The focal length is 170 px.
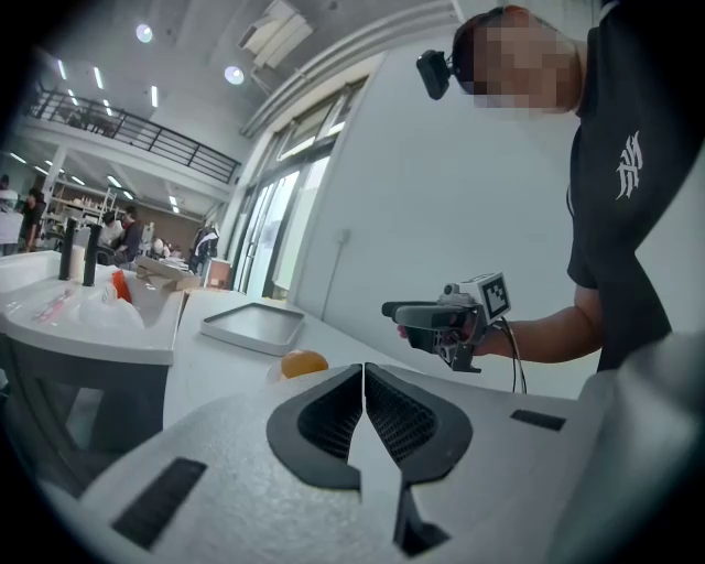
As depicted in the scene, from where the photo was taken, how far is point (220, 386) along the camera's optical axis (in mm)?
214

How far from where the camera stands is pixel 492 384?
1.444 feet

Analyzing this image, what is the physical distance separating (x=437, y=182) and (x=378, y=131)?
29.09 inches

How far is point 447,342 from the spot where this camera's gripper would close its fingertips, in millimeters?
191

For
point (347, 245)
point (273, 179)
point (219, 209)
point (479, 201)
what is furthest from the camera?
point (219, 209)

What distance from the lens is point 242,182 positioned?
128.51 inches

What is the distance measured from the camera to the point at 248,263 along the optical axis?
236.8 centimetres

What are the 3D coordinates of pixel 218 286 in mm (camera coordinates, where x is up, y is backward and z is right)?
(-100, -2643, -2605)

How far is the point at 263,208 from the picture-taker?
98.13 inches

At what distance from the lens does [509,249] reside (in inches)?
19.67

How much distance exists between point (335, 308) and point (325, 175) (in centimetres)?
105.4

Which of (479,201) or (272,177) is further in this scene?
(272,177)

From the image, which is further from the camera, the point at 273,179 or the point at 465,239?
the point at 273,179

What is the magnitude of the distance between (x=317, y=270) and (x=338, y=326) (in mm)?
397

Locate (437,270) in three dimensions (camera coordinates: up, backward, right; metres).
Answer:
(0.048, -0.658, 0.348)

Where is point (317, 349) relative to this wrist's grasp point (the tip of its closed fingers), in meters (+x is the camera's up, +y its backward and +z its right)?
(-0.159, -0.379, -0.125)

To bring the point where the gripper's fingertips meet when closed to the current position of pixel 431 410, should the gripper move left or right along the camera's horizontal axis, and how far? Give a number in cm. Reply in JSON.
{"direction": "right", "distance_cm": 2.4}

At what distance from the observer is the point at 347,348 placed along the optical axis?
563 millimetres

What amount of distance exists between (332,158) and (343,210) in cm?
61.5

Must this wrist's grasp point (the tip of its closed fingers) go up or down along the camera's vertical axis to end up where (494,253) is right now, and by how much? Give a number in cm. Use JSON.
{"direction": "up", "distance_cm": 16.2}

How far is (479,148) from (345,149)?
100.5 cm

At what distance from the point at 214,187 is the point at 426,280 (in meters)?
5.550

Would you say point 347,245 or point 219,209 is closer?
point 347,245

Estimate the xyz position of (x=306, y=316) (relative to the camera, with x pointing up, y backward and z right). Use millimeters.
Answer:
(-187, -854, -259)

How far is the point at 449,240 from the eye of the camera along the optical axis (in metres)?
0.644

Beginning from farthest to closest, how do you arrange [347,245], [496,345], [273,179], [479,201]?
[273,179]
[347,245]
[479,201]
[496,345]

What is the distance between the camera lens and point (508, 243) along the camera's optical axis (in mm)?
504
